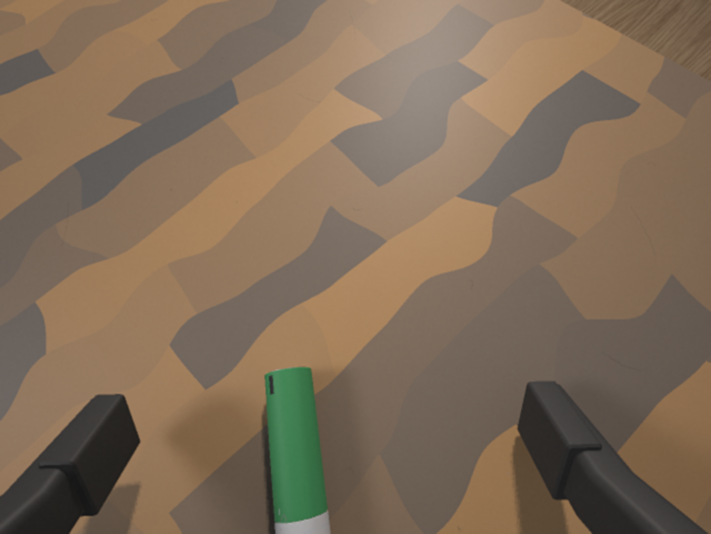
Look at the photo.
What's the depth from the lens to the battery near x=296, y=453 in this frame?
Looks like 4.0 inches.
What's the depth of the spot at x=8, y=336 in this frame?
Looks like 5.3 inches.
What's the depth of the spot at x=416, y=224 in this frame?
Looks like 5.5 inches.
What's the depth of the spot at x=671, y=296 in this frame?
Looks like 4.9 inches.
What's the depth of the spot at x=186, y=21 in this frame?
Looks like 7.4 inches.
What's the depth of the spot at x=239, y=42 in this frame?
Looks like 7.1 inches.
